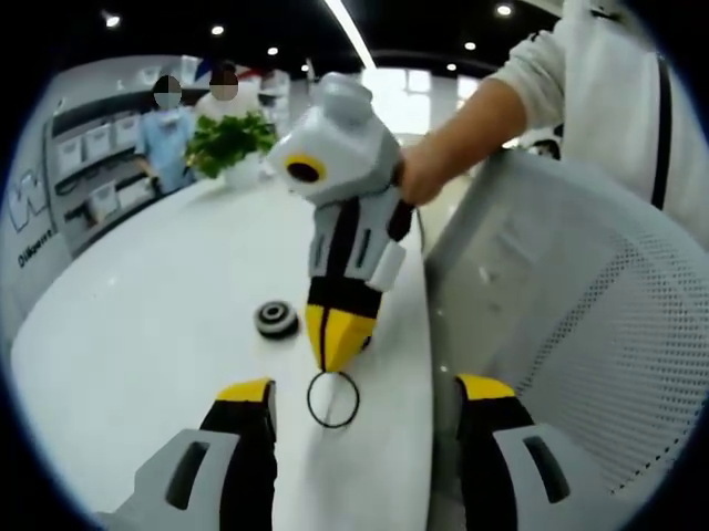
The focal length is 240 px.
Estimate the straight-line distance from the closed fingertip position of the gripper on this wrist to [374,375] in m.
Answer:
0.07

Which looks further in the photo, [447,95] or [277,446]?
[447,95]

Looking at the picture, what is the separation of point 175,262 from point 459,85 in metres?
5.52

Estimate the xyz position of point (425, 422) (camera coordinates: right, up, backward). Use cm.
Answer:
(4.8, -11.0, -14.3)

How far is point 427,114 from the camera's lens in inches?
154.27

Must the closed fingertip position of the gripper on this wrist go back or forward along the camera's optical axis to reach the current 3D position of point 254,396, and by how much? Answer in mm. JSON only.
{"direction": "back", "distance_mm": 34}

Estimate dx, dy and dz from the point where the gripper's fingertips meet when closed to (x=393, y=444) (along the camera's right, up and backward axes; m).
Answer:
(0.019, -0.060, -0.014)

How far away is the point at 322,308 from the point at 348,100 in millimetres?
135

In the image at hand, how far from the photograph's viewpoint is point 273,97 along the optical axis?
10.419ft

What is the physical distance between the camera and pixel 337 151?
0.12m

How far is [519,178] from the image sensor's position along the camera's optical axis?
189mm

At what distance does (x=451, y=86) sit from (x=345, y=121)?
5402 mm

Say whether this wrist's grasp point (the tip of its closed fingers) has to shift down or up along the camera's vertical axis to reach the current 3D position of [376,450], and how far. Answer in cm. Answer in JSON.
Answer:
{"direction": "down", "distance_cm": 6.3}

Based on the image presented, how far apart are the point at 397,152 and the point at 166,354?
287 millimetres

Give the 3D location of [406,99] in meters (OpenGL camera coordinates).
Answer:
(0.924, 3.570, -3.830)

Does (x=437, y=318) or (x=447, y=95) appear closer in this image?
(x=437, y=318)

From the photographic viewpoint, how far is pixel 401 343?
0.21m

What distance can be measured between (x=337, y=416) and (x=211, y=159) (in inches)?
32.79

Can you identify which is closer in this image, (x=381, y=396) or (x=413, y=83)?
(x=381, y=396)

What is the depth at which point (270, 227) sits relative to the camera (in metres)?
0.43

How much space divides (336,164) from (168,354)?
245mm

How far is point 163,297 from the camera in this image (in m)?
0.25

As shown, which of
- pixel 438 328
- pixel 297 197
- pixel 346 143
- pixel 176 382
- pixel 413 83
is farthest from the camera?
pixel 413 83

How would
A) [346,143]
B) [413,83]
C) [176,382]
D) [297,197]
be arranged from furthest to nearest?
1. [413,83]
2. [297,197]
3. [176,382]
4. [346,143]

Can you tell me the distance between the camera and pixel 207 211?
0.56m

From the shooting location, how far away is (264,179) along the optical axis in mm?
854

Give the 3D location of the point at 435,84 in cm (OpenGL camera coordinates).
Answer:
(155.0, 389.1, -354.7)
